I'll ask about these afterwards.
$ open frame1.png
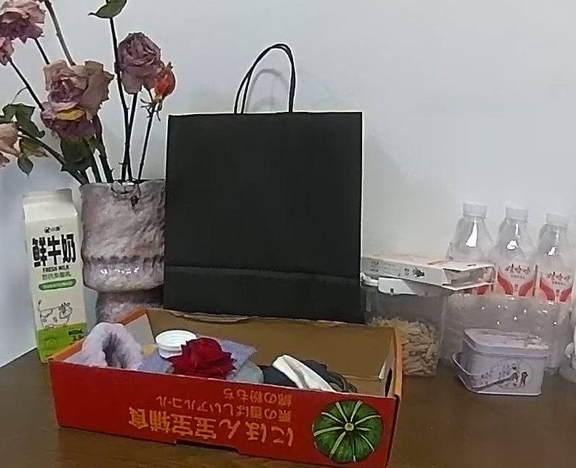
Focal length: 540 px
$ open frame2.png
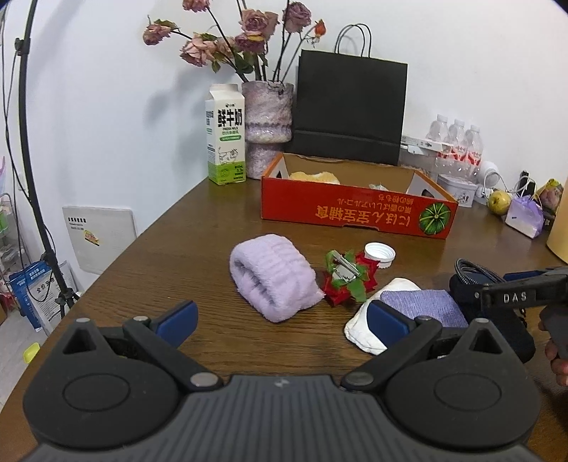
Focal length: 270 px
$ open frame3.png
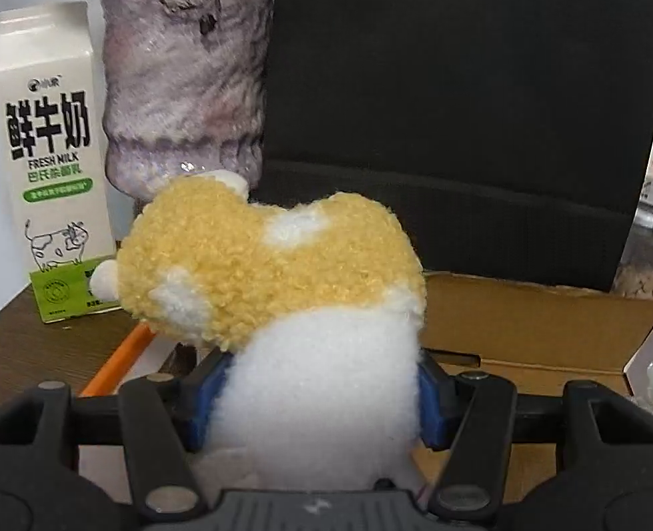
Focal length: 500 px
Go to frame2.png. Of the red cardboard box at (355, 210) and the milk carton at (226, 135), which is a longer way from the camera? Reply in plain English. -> Measured from the camera, the farther of the red cardboard box at (355, 210) and the milk carton at (226, 135) is the milk carton.
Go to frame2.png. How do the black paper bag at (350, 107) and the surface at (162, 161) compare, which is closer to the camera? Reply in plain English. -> For the black paper bag at (350, 107) versus the surface at (162, 161), closer to the camera is the black paper bag at (350, 107).
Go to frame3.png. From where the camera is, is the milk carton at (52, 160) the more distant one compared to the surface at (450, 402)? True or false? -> True.
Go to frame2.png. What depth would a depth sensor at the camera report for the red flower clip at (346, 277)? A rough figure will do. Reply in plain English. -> The red flower clip at (346, 277) has a depth from the camera of 0.25m.
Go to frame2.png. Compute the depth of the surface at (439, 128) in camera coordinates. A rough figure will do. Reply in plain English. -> Seen from the camera, the surface at (439, 128) lies at a depth of 0.60m.
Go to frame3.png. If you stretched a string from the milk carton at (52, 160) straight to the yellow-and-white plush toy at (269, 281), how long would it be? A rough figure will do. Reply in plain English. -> Straight-line distance, the milk carton at (52, 160) to the yellow-and-white plush toy at (269, 281): 0.25m.
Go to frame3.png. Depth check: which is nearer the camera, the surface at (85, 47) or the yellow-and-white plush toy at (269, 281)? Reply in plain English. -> In the depth comparison of the surface at (85, 47) and the yellow-and-white plush toy at (269, 281), the closer one is the yellow-and-white plush toy at (269, 281).
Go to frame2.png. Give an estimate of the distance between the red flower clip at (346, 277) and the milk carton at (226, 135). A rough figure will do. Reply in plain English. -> The red flower clip at (346, 277) and the milk carton at (226, 135) sit about 0.44m from each other.
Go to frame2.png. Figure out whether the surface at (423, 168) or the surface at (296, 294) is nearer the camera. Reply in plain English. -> Between the surface at (296, 294) and the surface at (423, 168), the lens is nearest to the surface at (296, 294).
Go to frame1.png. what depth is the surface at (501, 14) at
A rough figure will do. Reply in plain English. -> The distance from the camera to the surface at (501, 14) is 0.70m.
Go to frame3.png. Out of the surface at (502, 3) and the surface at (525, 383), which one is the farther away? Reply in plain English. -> Of the surface at (502, 3) and the surface at (525, 383), the more distant from the viewpoint is the surface at (525, 383).
